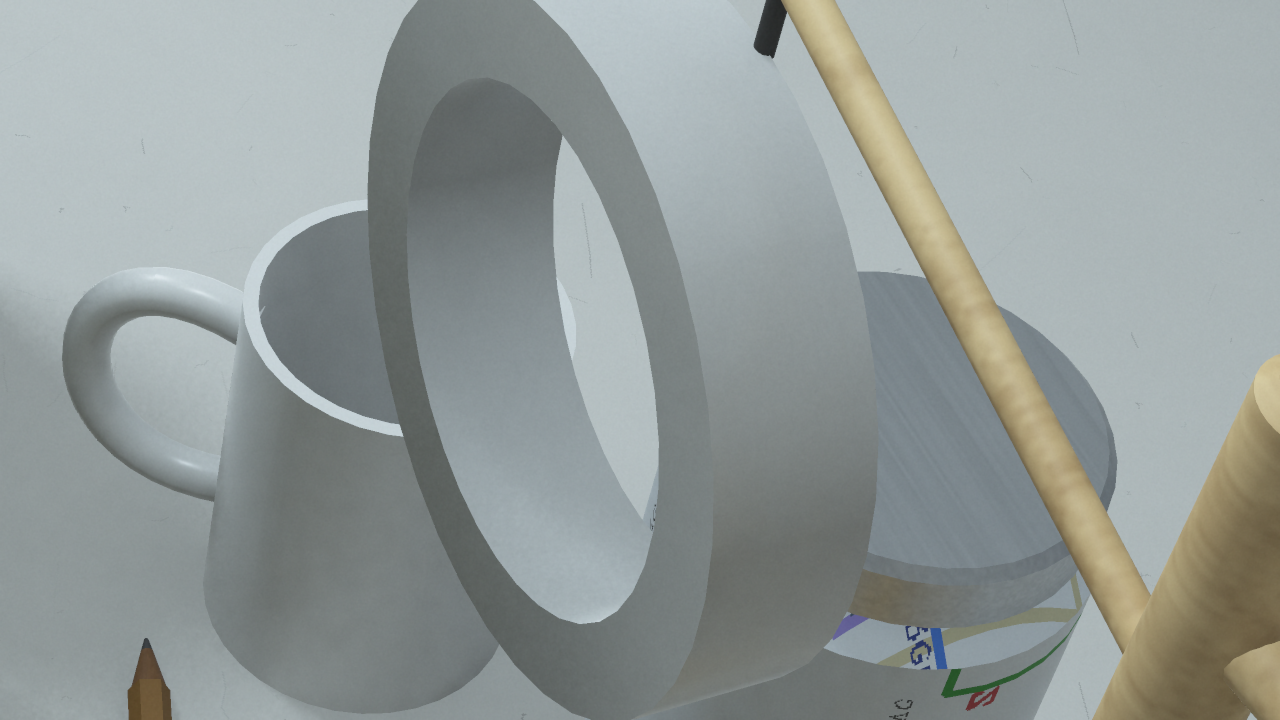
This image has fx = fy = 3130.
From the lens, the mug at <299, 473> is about 60 cm away.
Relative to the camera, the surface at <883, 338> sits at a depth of 54 cm.
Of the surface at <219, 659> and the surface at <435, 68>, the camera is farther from the surface at <219, 659>.
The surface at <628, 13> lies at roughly 40 cm from the camera.
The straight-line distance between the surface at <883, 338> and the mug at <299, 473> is 12 cm.
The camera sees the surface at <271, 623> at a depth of 63 cm.
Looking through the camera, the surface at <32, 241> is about 72 cm away.
